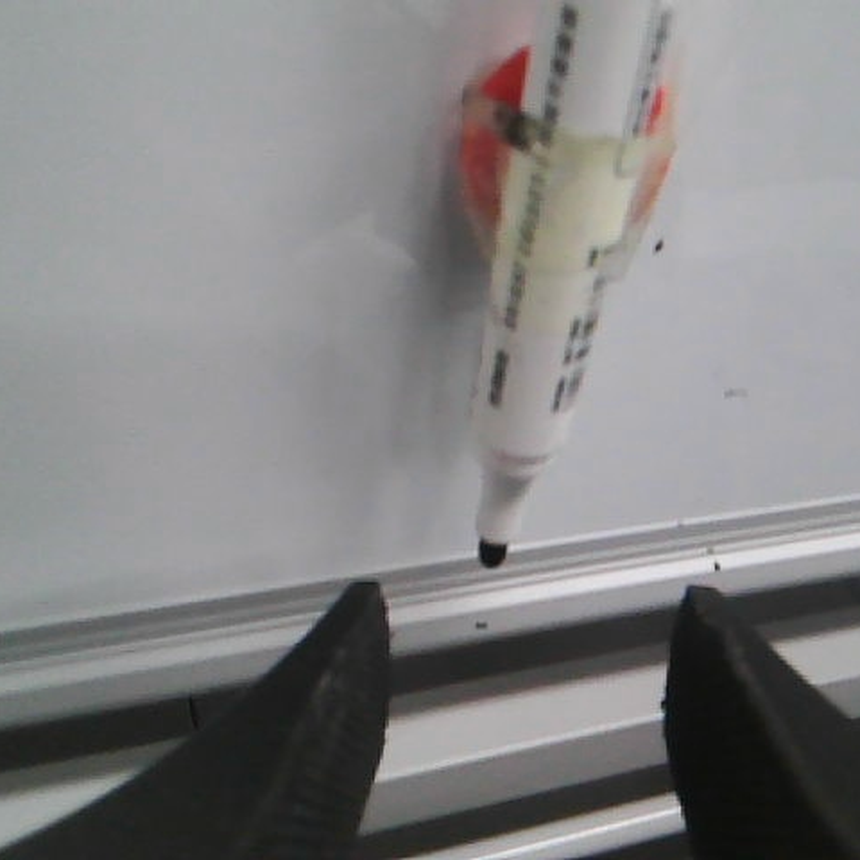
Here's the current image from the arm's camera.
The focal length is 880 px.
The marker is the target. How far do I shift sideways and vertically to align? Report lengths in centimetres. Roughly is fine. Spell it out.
Right by zero centimetres, up by six centimetres
